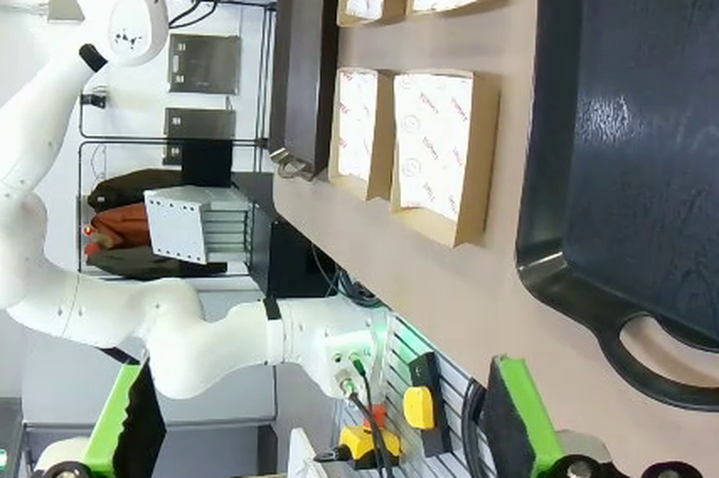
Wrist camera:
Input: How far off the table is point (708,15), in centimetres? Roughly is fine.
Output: roughly 0 centimetres
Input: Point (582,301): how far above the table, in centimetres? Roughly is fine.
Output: roughly 2 centimetres
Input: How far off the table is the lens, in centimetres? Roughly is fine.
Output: roughly 29 centimetres
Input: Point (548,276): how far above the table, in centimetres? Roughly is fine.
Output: roughly 2 centimetres
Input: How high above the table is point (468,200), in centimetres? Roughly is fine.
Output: roughly 2 centimetres
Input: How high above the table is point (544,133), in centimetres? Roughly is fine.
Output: roughly 2 centimetres
